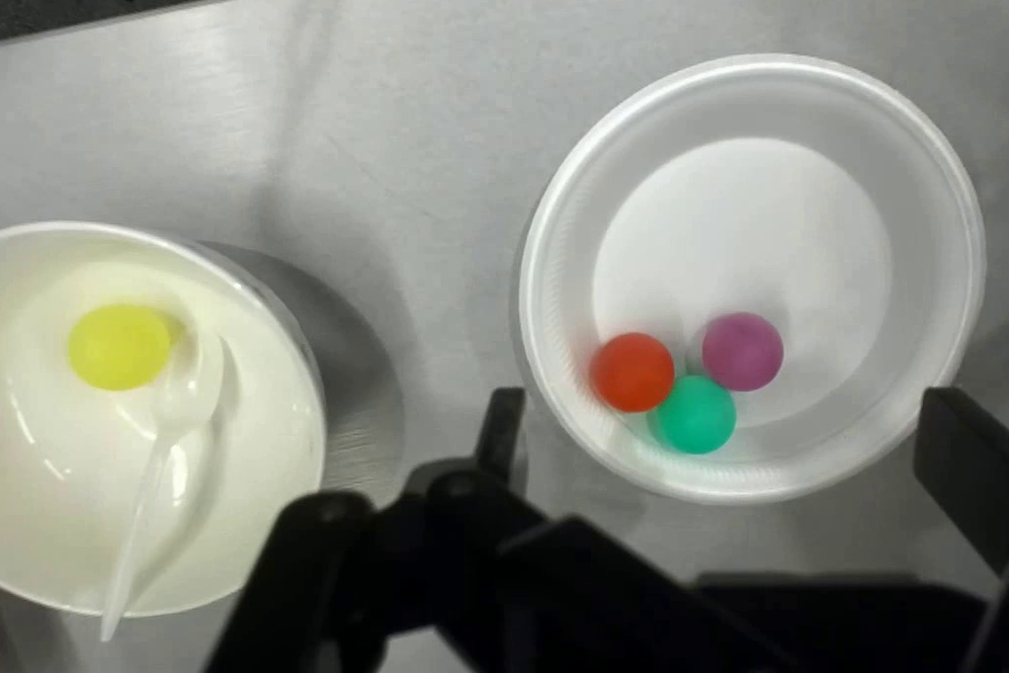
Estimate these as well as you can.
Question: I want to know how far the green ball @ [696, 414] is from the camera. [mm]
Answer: approx. 346 millimetres

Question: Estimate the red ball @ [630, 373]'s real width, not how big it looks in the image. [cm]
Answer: approx. 4.1 centimetres

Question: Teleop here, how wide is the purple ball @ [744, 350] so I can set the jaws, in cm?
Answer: approx. 3.8 centimetres

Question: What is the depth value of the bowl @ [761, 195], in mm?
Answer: approx. 355 millimetres

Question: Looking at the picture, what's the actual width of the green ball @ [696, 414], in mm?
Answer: approx. 35 millimetres

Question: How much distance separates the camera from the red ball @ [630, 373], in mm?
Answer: approx. 343 millimetres

